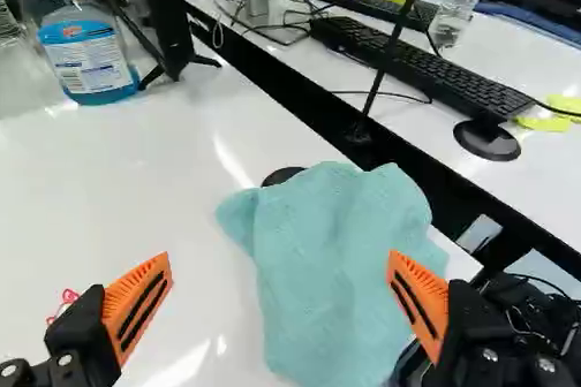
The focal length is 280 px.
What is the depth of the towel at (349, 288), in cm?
25.5
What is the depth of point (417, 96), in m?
0.466
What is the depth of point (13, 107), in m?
0.433
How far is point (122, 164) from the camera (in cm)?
35.9
